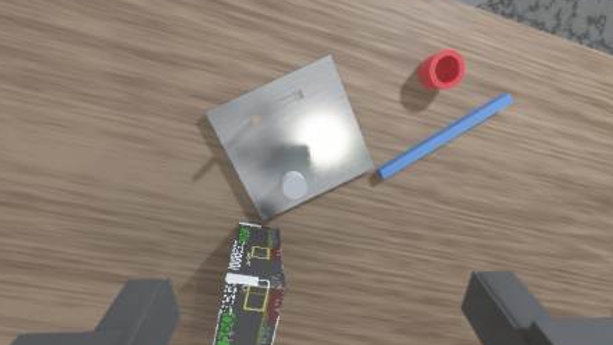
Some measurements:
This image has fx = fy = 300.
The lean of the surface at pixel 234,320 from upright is 90 deg.
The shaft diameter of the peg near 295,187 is 0.8 in.
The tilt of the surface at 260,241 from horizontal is 90 deg.
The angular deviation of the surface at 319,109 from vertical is 90 deg.
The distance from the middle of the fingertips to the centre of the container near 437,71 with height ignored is 6.5 in.
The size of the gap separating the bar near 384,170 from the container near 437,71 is 1.4 in.
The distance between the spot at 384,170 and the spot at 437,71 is 3.9 in.
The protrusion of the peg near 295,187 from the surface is 0.8 in.
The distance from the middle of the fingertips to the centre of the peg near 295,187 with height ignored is 0.4 in.
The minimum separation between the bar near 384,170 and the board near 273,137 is 0.2 in.
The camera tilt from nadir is 14 deg.
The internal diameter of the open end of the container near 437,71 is 0.9 in.
